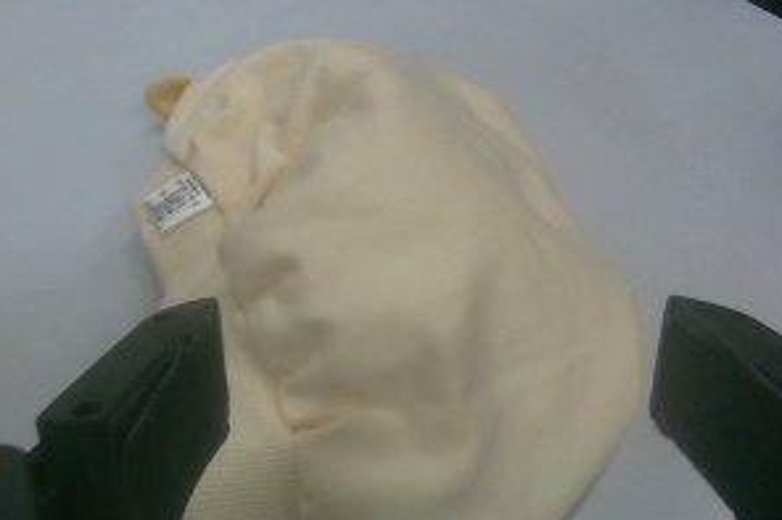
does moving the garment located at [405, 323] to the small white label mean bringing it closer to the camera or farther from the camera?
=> farther
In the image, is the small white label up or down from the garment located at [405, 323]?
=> up
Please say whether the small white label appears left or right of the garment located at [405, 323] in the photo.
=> left
